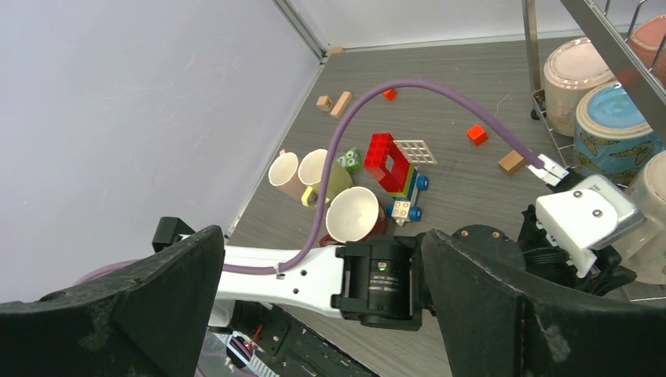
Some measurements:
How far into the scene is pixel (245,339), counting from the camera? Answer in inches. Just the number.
29.0
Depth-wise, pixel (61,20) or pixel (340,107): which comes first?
pixel (61,20)
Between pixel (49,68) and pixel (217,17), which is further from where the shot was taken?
pixel (217,17)
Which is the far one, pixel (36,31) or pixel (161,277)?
pixel (36,31)
